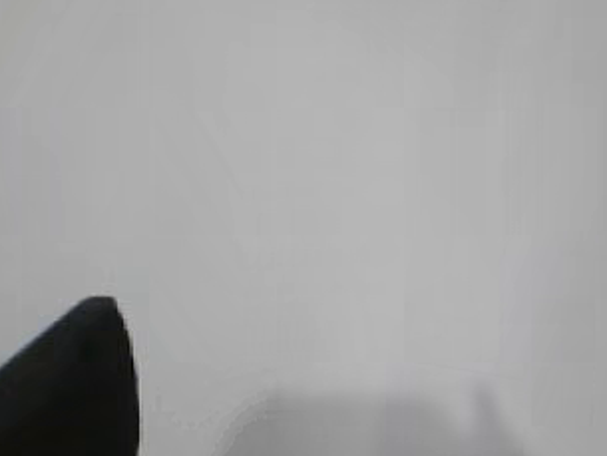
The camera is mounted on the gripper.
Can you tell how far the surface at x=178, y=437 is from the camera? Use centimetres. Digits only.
36.8
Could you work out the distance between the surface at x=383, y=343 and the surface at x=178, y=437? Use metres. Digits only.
0.083
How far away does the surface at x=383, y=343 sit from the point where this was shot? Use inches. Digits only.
15.0
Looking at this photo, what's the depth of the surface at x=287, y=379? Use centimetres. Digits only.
37.6
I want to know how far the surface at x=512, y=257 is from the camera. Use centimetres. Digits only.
39.6
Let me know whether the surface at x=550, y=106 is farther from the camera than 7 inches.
Yes.
